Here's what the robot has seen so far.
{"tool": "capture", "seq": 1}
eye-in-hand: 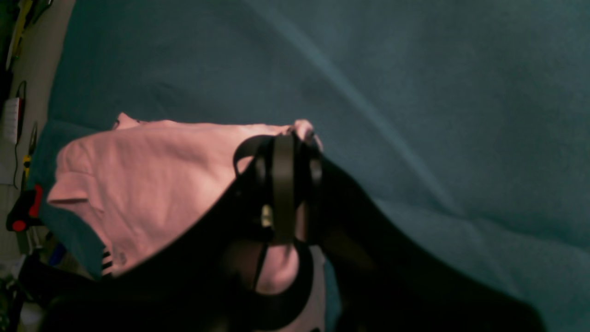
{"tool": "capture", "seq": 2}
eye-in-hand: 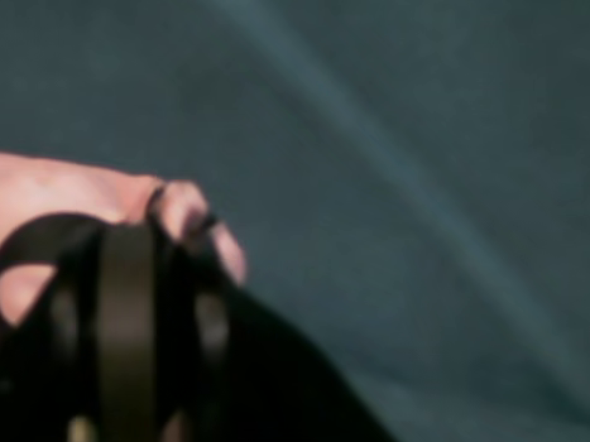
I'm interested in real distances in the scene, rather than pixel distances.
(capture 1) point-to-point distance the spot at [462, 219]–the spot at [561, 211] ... 0.036 m.
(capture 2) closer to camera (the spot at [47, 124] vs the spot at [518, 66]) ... The spot at [518, 66].
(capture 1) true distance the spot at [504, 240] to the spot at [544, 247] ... 0.013 m.
